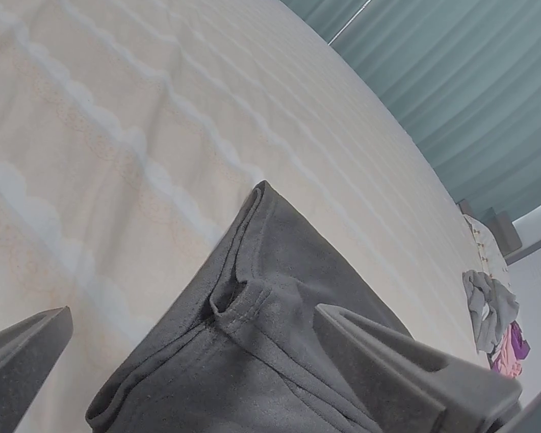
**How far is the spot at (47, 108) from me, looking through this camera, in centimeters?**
It's 11.6 cm away.

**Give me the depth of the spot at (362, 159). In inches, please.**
Around 18.8 in.

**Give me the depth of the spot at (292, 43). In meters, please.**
I'd estimate 0.635 m.

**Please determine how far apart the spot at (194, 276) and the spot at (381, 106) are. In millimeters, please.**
Close to 1200 mm.

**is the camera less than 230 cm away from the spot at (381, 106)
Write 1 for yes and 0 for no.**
1

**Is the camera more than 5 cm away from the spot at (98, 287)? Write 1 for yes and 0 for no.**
1

